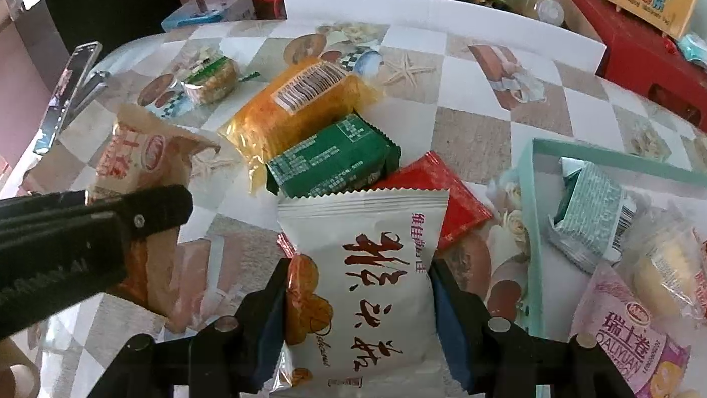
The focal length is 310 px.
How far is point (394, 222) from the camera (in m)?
0.106
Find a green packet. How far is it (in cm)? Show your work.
Location: (333, 156)
Opposite edges: (283, 193), (385, 135)
Size in the image = √((385 − 283)² + (193 − 135)²) = 117 px
Actual size ≈ 7.1 cm
Distance = focal length × actual size ÷ size in the image = 310 × 7.1 ÷ 117 = 18.8 cm
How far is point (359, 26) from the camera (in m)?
0.298
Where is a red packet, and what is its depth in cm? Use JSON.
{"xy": [461, 208], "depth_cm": 17.7}
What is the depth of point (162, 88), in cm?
27.8
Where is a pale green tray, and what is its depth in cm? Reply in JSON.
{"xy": [530, 213], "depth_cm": 15.6}
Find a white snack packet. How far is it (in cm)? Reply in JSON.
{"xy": [361, 297], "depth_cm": 9.7}
